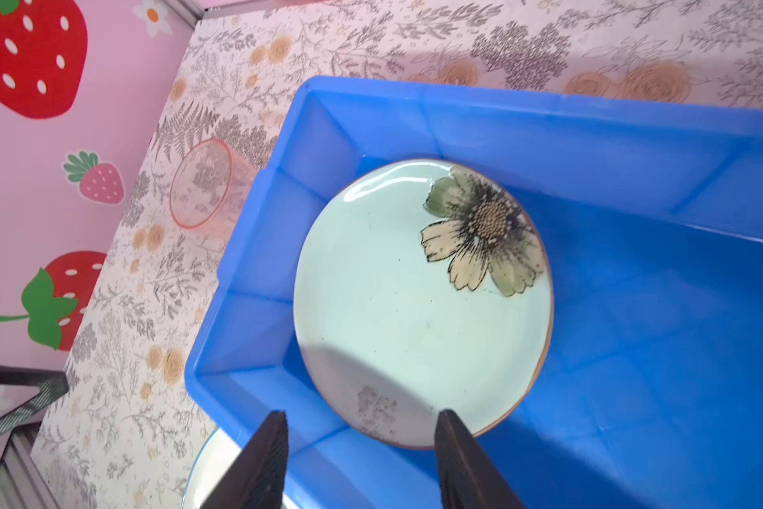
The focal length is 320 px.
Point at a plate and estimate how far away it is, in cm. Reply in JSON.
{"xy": [425, 293], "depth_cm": 24.4}
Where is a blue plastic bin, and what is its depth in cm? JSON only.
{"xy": [663, 435], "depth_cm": 18.5}
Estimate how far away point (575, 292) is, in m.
0.219
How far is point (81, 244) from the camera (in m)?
0.542
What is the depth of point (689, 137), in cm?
14.3
